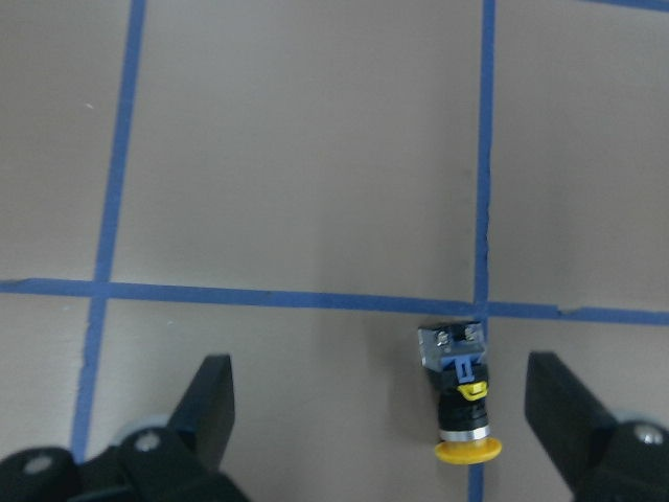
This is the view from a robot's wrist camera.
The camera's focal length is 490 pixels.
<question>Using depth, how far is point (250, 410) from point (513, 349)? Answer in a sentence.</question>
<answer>It's about 170 mm.</answer>
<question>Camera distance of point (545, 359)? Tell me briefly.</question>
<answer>Roughly 138 mm.</answer>
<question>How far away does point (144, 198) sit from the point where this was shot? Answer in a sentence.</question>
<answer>It's roughly 302 mm from the lens.</answer>
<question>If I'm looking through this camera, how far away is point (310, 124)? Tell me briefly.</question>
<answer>320 mm, roughly.</answer>
